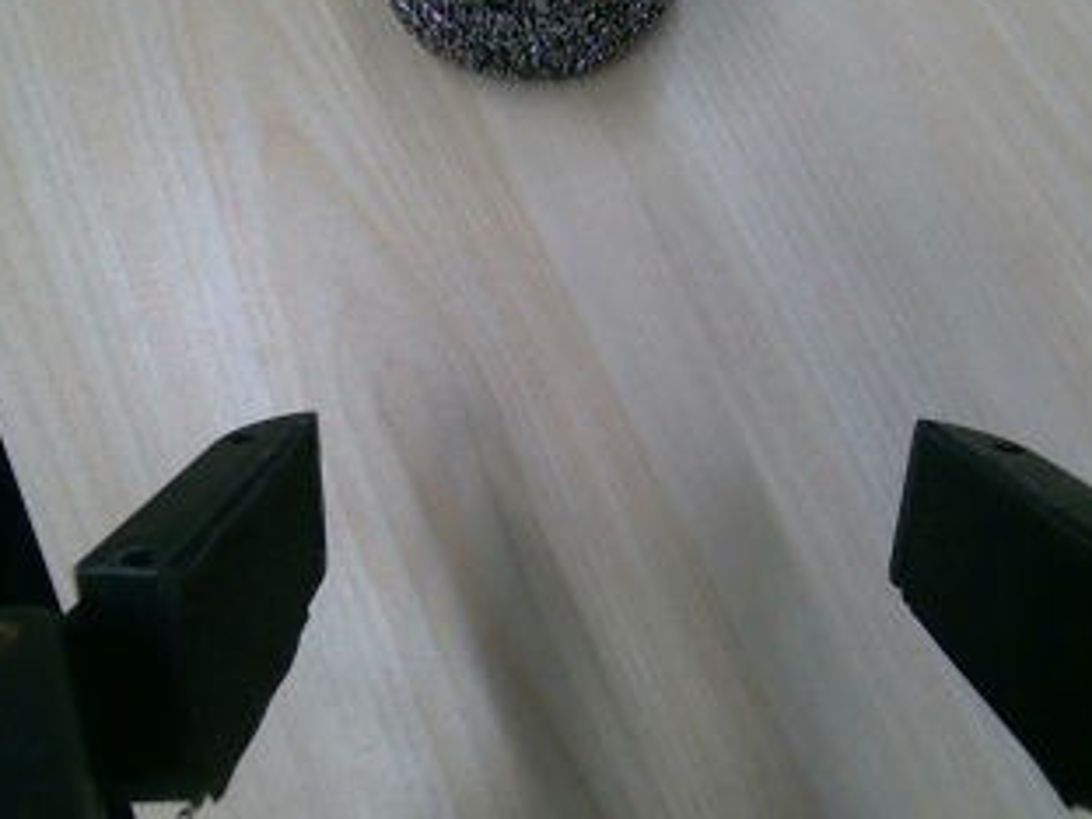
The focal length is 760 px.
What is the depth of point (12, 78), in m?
0.15
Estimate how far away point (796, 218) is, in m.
0.14
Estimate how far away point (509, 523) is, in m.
0.13
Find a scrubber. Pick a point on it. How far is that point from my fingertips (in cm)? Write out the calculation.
Where the fingertips would meet: pixel (594, 442), depth ≈ 11.2 cm
Scrubber: pixel (526, 19), depth ≈ 13.0 cm
Ahead = object depth - fingertip depth = 13.0 - 11.2 = 1.8 cm
Right of the fingertips ≈ -1.0 cm
Down from the fingertips ≈ -7.1 cm
Total distance = √(ahead² + right² + down²) = √(1.8² + (-1.0)² + (-7.1)²) = 7.4 cm
